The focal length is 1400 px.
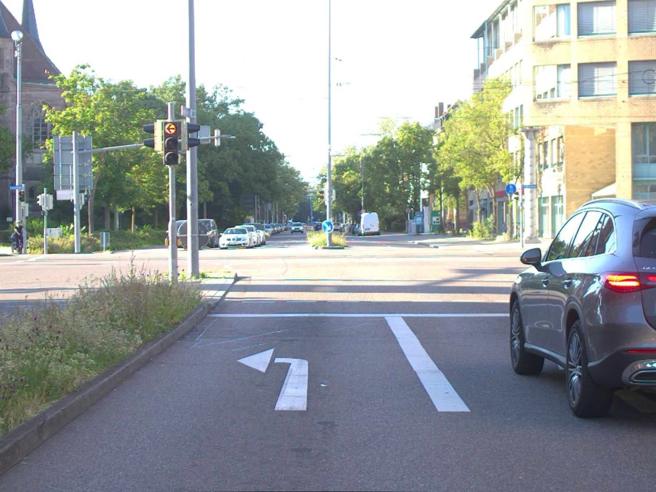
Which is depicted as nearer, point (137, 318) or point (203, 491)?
point (203, 491)

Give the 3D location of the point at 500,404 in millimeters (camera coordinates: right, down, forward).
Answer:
(1384, 1264, 11320)

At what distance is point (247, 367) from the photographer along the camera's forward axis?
46.2 feet

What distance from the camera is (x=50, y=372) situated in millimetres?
10721

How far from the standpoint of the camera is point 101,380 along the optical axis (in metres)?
11.5

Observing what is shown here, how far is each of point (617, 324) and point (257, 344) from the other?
23.7ft

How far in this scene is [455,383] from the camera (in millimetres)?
12785

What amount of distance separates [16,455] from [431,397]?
4.42 metres

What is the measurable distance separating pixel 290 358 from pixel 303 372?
1.28 m

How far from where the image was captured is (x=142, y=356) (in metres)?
13.7

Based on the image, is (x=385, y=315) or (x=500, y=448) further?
(x=385, y=315)

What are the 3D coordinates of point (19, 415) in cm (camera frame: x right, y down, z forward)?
(-201, 110, 911)

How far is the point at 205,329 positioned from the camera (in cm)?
1831

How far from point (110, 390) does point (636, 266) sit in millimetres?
4290

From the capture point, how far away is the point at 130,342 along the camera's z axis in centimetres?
1298

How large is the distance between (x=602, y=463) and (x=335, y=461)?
5.49ft

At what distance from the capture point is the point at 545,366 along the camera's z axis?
13.1 metres

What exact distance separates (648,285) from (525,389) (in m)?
2.89

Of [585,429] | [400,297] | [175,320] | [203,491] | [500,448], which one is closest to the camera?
[203,491]

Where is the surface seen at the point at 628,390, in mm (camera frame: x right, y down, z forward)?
(2081, 998, 9782)

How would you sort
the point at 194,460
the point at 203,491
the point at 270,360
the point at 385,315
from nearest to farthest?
the point at 203,491 → the point at 194,460 → the point at 270,360 → the point at 385,315

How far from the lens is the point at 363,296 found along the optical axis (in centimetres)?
2492

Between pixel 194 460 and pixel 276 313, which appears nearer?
pixel 194 460
